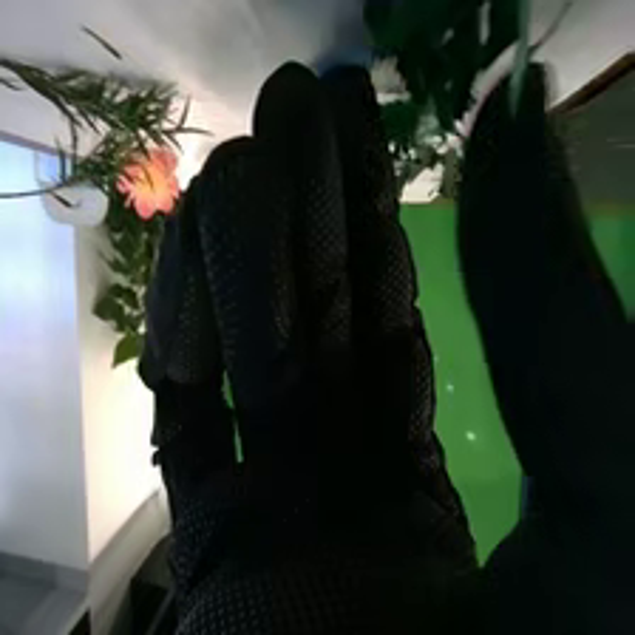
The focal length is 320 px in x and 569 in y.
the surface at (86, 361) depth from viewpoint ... 2.52 metres
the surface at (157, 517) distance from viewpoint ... 3.35 metres
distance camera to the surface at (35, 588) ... 2.68 metres
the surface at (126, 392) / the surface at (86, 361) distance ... 0.42 metres
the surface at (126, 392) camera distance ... 2.89 metres
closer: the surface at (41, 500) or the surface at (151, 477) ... the surface at (41, 500)
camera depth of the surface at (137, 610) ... 3.04 metres
